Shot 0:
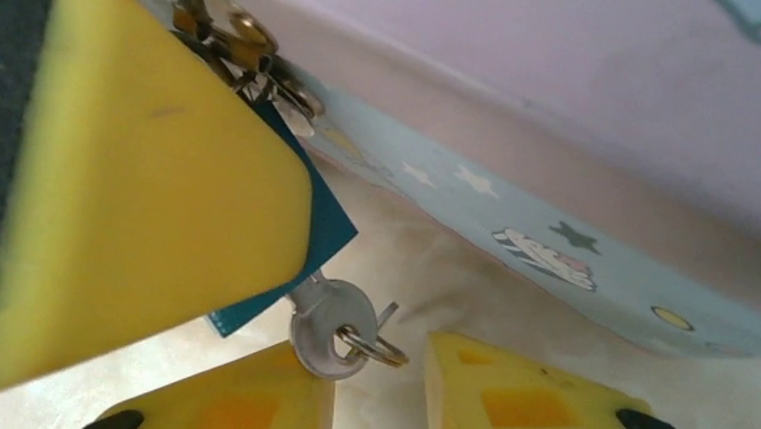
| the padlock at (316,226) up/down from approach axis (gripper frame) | Up 0.032 m |
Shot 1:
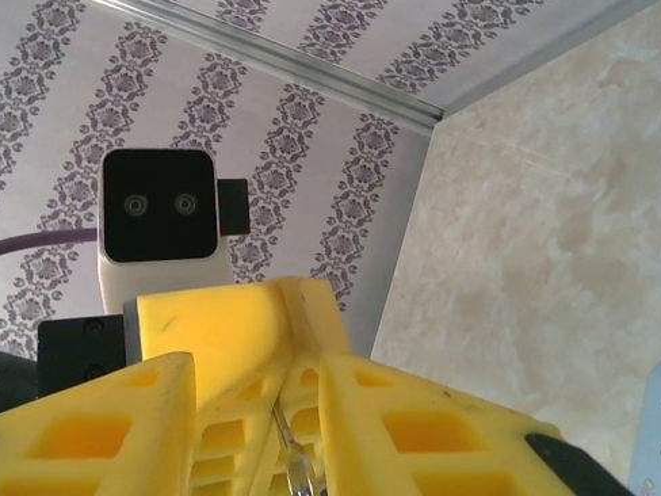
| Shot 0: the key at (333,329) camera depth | 0.077 m |
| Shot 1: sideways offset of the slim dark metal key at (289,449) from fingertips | Right 0.007 m |
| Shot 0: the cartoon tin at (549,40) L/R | Right |
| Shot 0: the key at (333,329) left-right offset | Left 0.007 m |
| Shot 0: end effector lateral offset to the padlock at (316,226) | Left 0.010 m |
